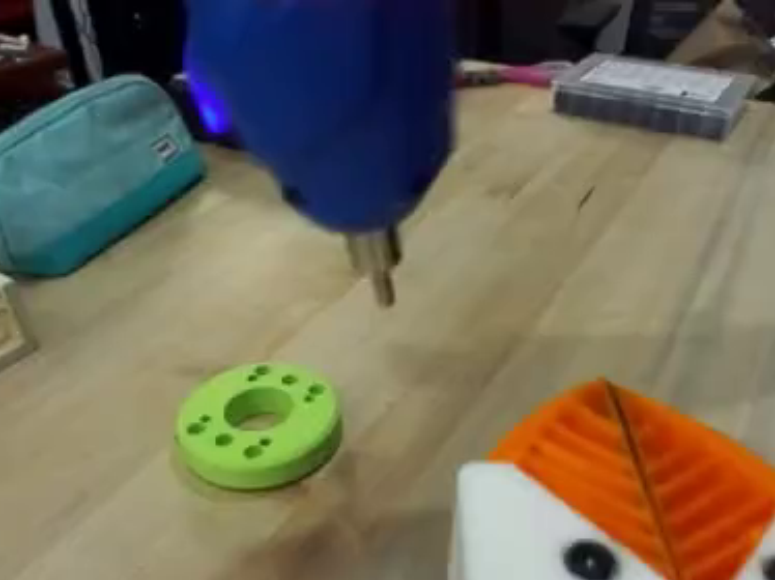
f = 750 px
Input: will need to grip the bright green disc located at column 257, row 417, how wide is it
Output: 3.4 in
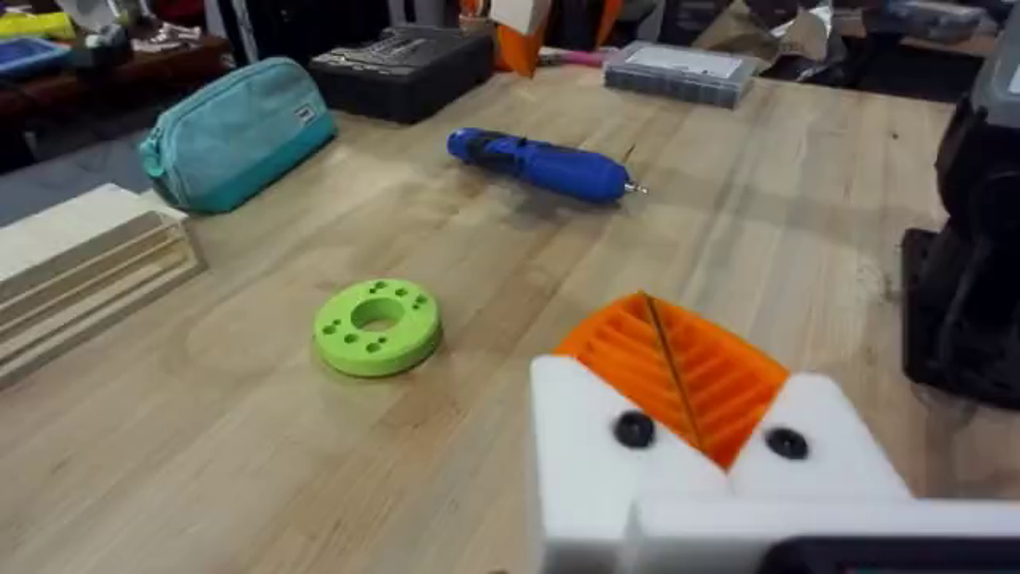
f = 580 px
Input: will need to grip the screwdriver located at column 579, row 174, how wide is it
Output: 1.6 in
